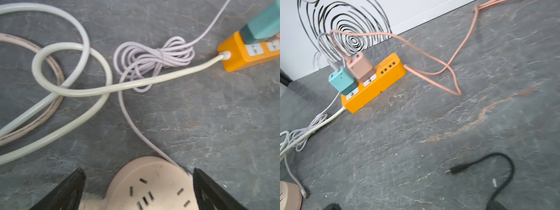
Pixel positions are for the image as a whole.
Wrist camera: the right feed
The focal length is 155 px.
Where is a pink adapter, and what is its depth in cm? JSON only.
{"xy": [359, 65], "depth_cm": 31.9}
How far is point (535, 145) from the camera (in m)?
0.175
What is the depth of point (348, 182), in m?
0.269
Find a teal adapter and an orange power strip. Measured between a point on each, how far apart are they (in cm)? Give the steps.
Teal adapter: pixel (342, 79), depth ≈ 32.8 cm
Orange power strip: pixel (375, 84), depth ≈ 33.7 cm
Offset across the image ≈ 6.9 cm
Depth offset = 33.7 − 32.8 = 0.9 cm
Total distance = √(offset across the image² + depth offset²) = √(6.9² + 0.9²) = 7.0 cm
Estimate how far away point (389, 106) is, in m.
0.318
